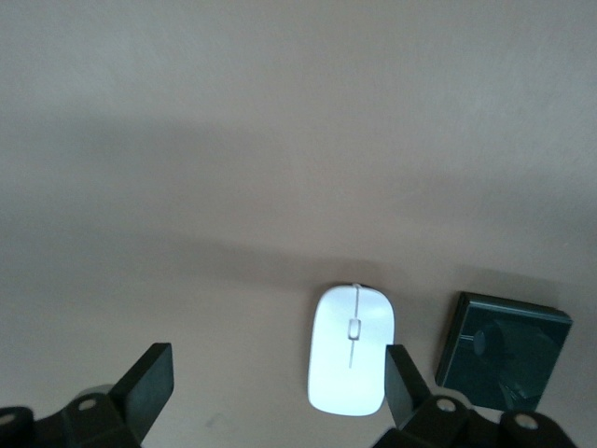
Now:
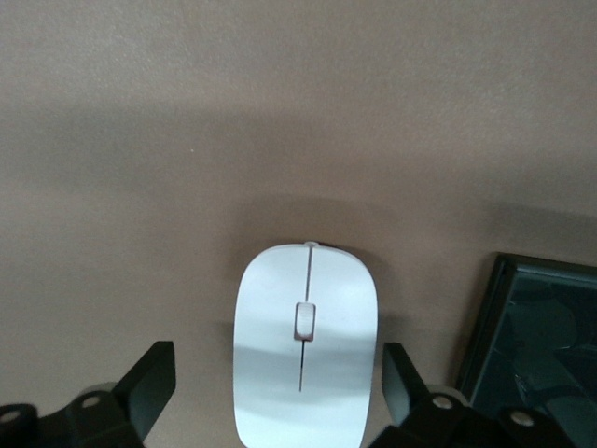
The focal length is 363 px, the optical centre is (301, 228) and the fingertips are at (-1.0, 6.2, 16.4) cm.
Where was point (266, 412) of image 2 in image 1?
[330, 380]
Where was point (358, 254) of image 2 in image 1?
[383, 292]
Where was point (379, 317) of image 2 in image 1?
[394, 328]
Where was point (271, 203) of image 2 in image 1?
[333, 261]
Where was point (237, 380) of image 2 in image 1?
[312, 360]
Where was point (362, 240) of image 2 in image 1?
[384, 283]
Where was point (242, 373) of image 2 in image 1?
[317, 357]
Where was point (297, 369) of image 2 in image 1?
[349, 355]
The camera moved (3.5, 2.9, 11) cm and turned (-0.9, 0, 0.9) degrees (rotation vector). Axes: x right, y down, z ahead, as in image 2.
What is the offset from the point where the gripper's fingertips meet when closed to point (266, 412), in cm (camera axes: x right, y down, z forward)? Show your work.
In image 1: (330, 380)
Lens distortion: small
With the camera's turn undone = (330, 380) rotated by (0.9, 0, -0.9) degrees = (332, 373)
Shift in x = 332 - 266 = 66 px
Pixels from centre = 332 - 301 = 31 px
Depth = (focal length * move right - pixels from centre * move ahead) / shift = (363 * 3.5 - 31 * 11) / 66 = (1270.5 - 341) / 66 = 929.5 / 66 = 14.1 cm
Right of the camera = (x - centre x) * depth / focal length = (266 - 301) * 14.1 / 363 = -1.4 cm
Down from the camera = (y - centre y) * depth / focal length = (412 - 228) * 14.1 / 363 = 7.1 cm
Offset = (right, down, depth) - fingertips = (-1.4, 7.1, 14.1) - (-1.0, 6.2, 16.4) = (-0.4, 0.9, -2.3) cm
Is that point where the fingertips would close? yes
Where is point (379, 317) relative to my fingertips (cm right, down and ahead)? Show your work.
In image 1: (394, 328)
Lens distortion: small, but there's too little parallax to triangulate reliably
Depth by eye: about 15.4 cm
Right of the camera = (x - centre x) * depth / focal length = (379 - 301) * 15.4 / 363 = 3.3 cm
Down from the camera = (y - centre y) * depth / focal length = (317 - 228) * 15.4 / 363 = 3.8 cm
Offset = (right, down, depth) - fingertips = (3.3, 3.8, 15.4) - (-1.0, 6.2, 16.4) = (4.3, -2.4, -1.0) cm
Is that point where the fingertips would close? no
